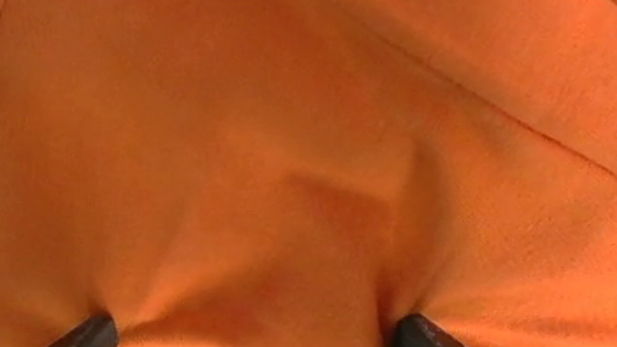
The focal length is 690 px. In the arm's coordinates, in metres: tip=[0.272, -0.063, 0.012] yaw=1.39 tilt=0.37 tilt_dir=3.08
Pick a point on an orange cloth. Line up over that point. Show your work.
Orange cloth: pixel (256, 90)
Spot straight below the gripper: (251, 330)
Error right in the image ≈ 0.001 m
Error up in the image ≈ 0.053 m
Image right, in the arm's axes = (cos(yaw), sin(yaw)) = (cos(1.39), sin(1.39)) = (0.180, 0.984)
Image up, in the arm's axes = (-sin(yaw), cos(yaw)) = (-0.984, 0.180)
Move = error right × image right + error up × image up = 0.001 × (0.180, 0.984) + 0.053 × (-0.984, 0.180) = (-0.052, 0.011) m
Target = tip + move = (0.272, -0.063) + (-0.052, 0.011) = (0.220, -0.052) m
Distance to move = √((-0.052)² + 0.011²) = 0.053 m
Lined up before the move (within 0.02 m)? 0.053 ≥ 0.02, so no
